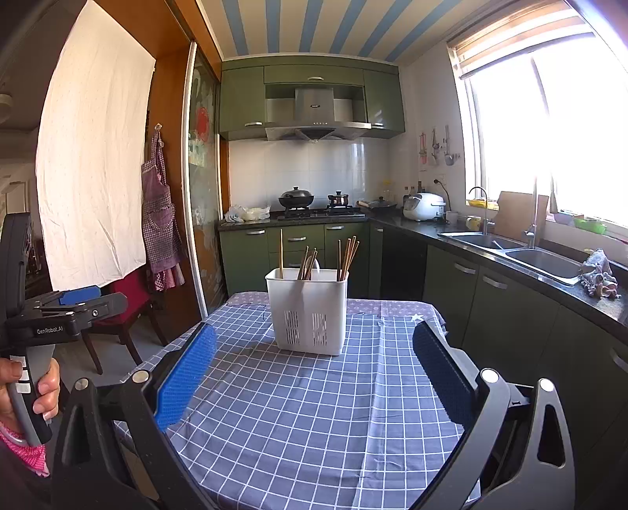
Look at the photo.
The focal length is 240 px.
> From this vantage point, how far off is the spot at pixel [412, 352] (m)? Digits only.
0.426
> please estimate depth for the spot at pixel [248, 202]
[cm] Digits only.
237.2
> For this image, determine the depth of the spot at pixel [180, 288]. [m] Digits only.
1.435
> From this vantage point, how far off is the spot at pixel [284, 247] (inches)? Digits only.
78.8
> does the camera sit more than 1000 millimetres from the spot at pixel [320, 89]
yes
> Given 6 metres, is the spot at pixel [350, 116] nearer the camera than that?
yes
